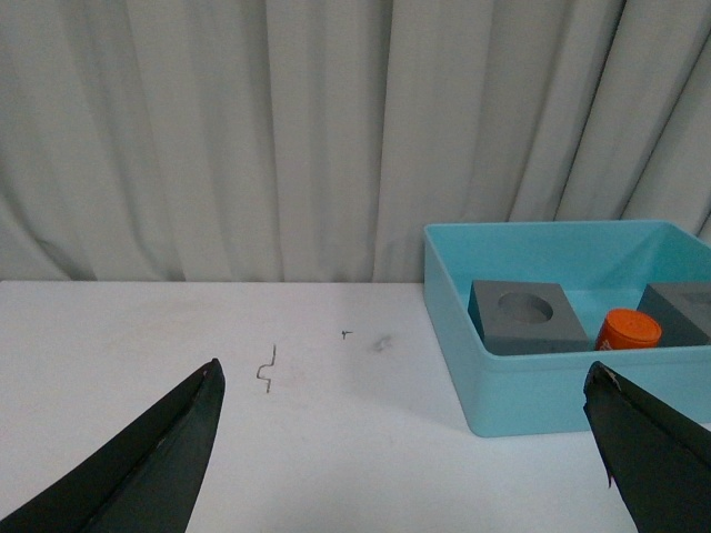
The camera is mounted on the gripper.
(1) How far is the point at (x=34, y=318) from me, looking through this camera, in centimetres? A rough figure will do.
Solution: 54 centimetres
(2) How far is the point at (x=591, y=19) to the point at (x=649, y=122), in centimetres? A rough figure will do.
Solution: 14 centimetres
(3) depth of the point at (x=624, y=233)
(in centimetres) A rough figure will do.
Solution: 55 centimetres
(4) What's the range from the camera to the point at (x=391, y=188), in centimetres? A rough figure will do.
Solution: 51 centimetres
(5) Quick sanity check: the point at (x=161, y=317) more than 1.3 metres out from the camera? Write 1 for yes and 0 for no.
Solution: 0
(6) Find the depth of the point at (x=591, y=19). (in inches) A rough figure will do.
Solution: 16 inches
